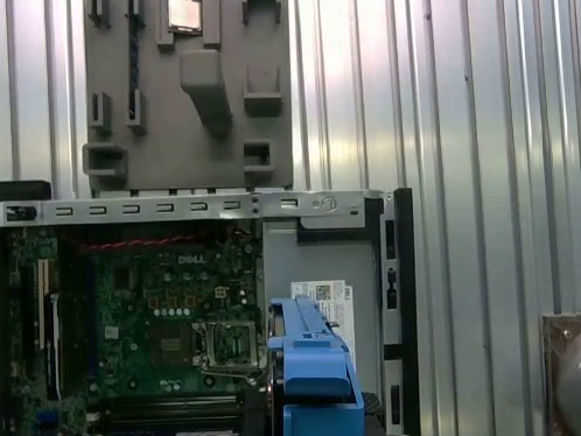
Question: How far back from the lens is point [75, 56] (cm)? Format: JSON
Answer: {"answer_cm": 48.2}

Question: Quick one: point [499, 244] or point [352, 241], which is farther out from the camera? Format: JSON
Answer: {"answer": "point [499, 244]"}

Question: Compared with point [324, 212], is point [137, 185] closer to the camera? Format: JSON
Answer: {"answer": false}

Question: depth of point [244, 110]
[cm] Format: JSON
Answer: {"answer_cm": 47.7}

